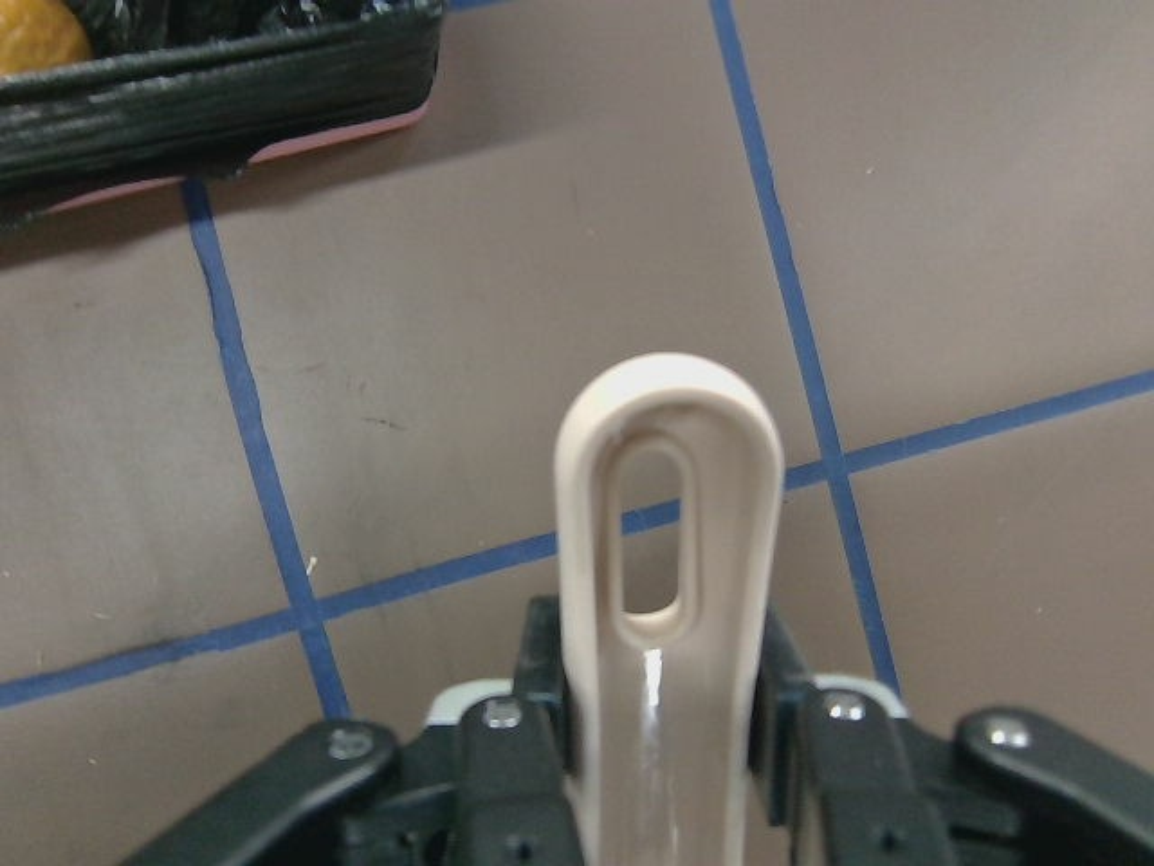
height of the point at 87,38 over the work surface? 1.5cm
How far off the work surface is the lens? 36.2cm
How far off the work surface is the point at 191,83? 8.2cm
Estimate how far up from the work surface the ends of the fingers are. 20.6cm
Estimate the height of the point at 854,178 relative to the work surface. 0.0cm
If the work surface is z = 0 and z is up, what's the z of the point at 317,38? 8.8cm
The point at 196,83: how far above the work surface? 8.1cm
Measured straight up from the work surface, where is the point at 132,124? 6.9cm
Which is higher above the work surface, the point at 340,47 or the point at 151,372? the point at 340,47
